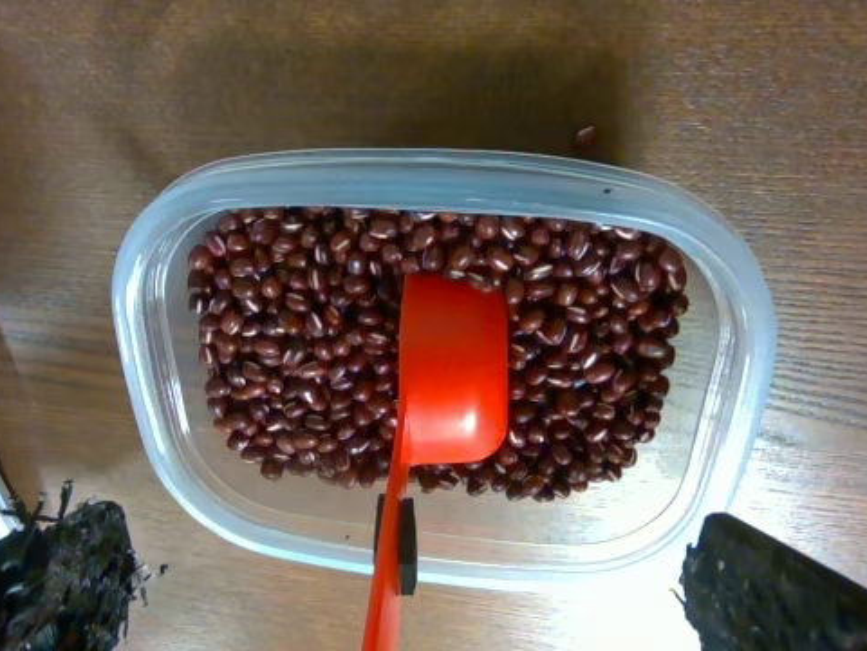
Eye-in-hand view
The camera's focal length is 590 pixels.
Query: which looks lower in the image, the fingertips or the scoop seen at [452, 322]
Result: the fingertips
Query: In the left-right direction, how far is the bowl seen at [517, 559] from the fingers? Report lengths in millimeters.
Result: 29 millimeters right
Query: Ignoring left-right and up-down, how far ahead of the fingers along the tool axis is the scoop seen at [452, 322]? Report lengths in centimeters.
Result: around 6.8 centimeters
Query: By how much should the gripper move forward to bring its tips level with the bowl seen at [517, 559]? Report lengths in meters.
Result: around 0.055 meters
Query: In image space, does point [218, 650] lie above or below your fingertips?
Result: below
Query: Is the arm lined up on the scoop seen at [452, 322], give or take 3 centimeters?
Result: yes
